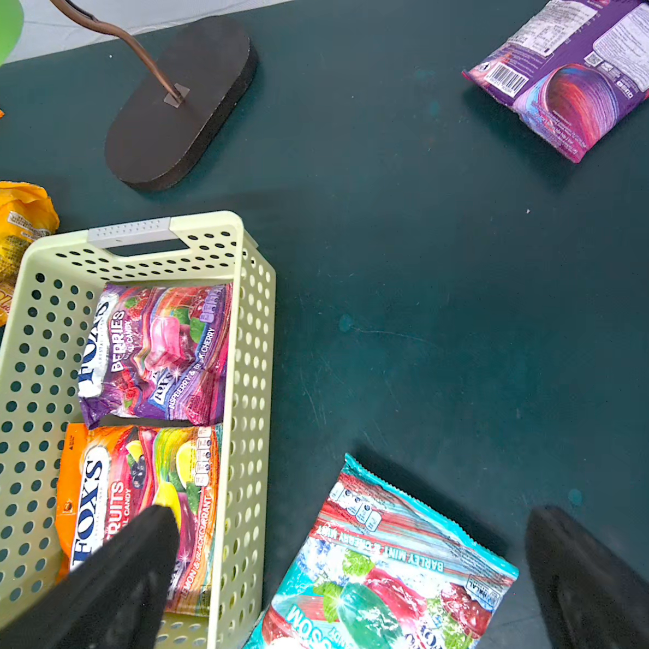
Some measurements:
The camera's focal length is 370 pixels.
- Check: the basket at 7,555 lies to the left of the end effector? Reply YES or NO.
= YES
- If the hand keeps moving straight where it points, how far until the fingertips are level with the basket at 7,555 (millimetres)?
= 115
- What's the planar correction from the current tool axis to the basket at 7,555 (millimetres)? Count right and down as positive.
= [-266, 194]
